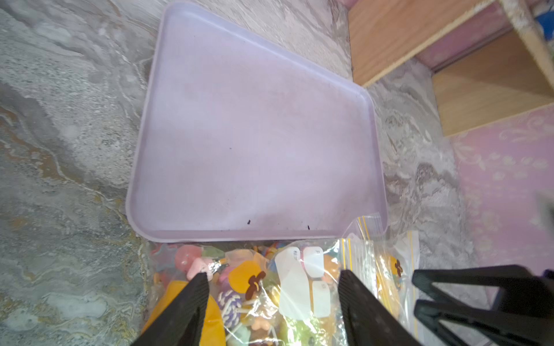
Prompt: how far are the fingertips from the lilac tray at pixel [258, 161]? Answer in mm. Roughly is fine.
Response: approx. 171 mm

